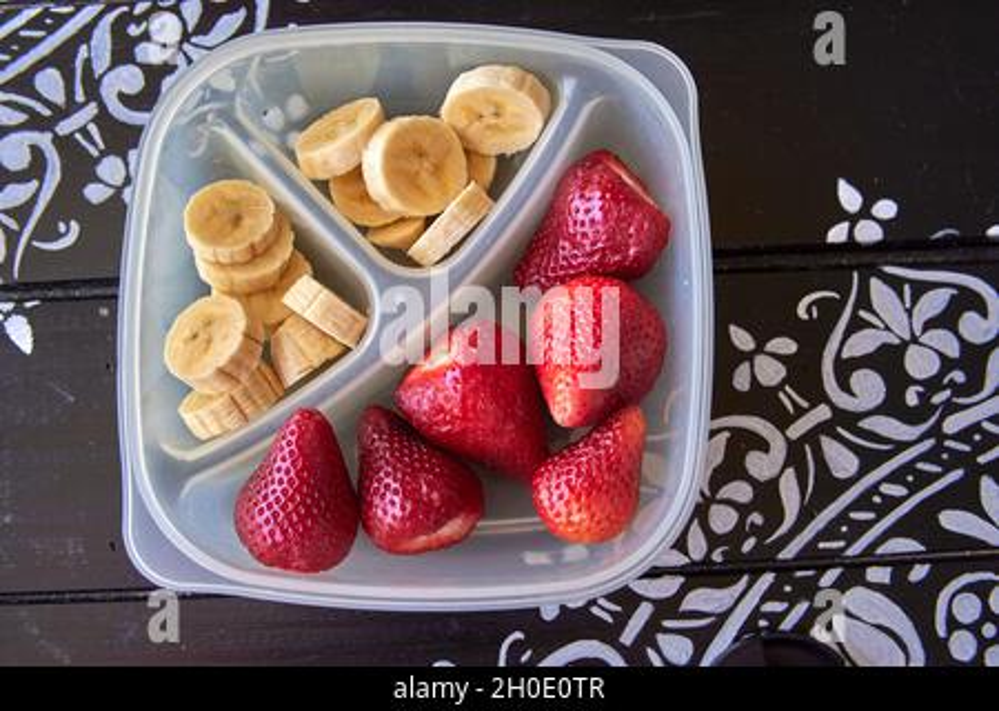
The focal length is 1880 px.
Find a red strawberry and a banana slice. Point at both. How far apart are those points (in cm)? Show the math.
Red strawberry: pixel (298, 501), depth ≈ 49.3 cm
Banana slice: pixel (496, 109), depth ≈ 52.0 cm
Offset across the image ≈ 11.8 cm
Depth offset = 52.0 − 49.3 = 2.7 cm
Straight-line distance = √(offset across the image² + depth offset²) = √(11.8² + 2.7²) = 12.1 cm
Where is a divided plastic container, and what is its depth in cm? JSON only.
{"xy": [256, 147], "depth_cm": 52.2}
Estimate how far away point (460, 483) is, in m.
0.51
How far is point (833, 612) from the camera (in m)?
0.53
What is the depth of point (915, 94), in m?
0.55
